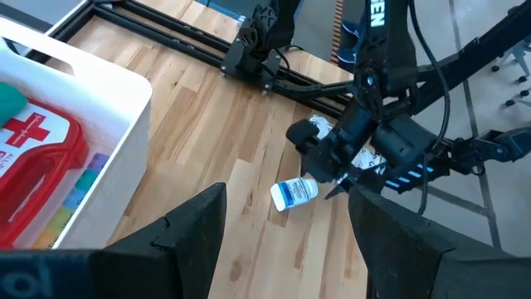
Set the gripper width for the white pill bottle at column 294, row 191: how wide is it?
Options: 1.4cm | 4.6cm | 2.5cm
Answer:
4.6cm
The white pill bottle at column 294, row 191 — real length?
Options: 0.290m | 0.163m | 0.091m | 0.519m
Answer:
0.091m
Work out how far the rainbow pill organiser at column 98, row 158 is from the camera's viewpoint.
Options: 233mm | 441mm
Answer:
441mm
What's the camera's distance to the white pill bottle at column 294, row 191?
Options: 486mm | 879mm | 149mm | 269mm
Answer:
486mm
